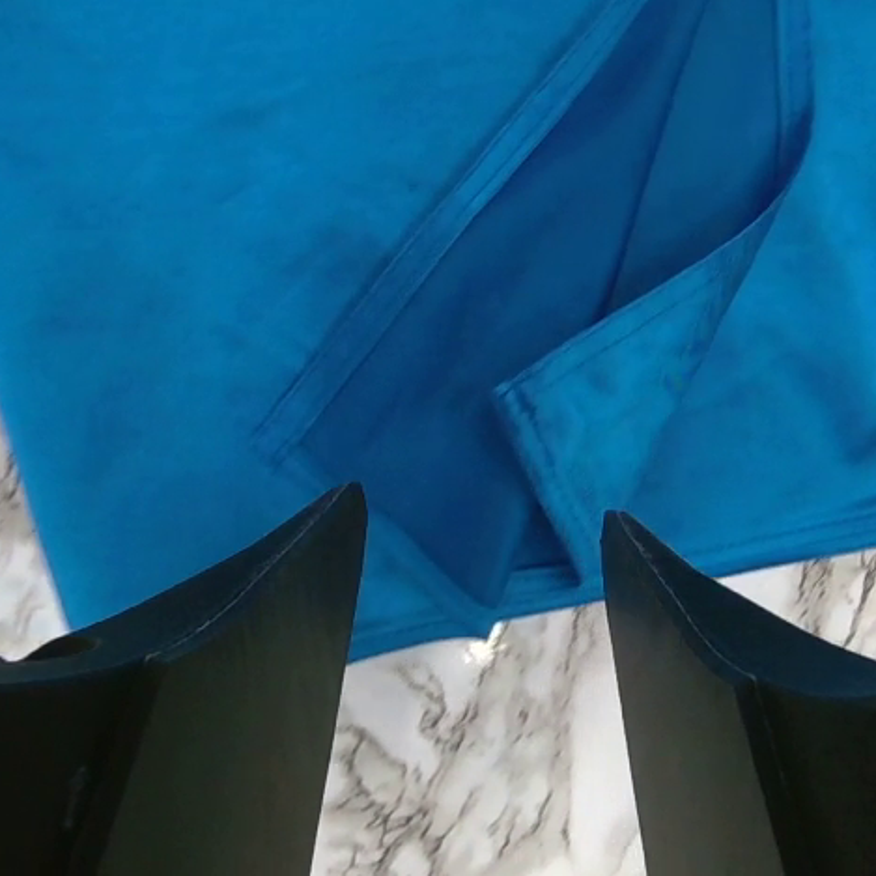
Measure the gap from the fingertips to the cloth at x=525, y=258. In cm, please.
7.8 cm.
